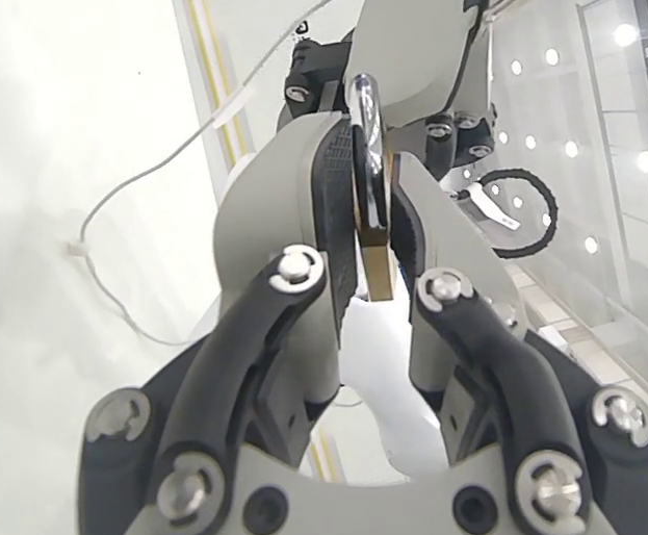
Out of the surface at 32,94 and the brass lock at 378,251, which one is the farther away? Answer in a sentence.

Of the surface at 32,94 and the brass lock at 378,251, the one sitting further away is the surface at 32,94.

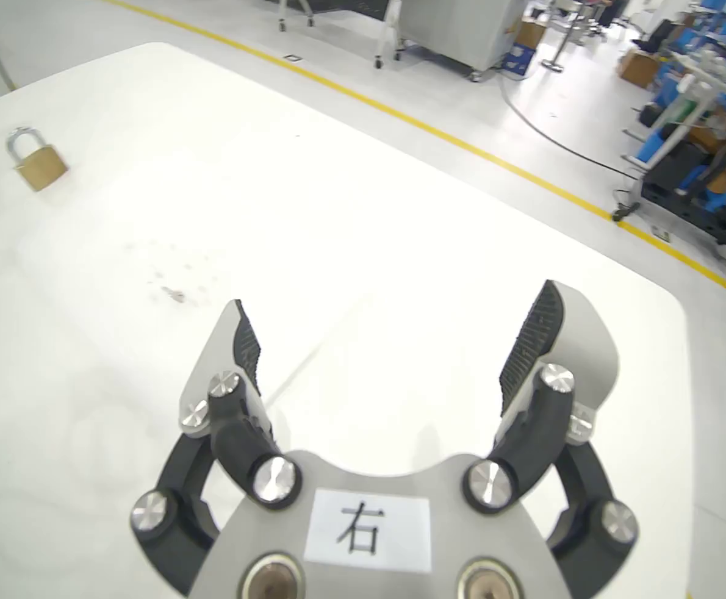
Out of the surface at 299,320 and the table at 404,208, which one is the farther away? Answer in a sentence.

Of the surface at 299,320 and the table at 404,208, the one sitting further away is the table at 404,208.

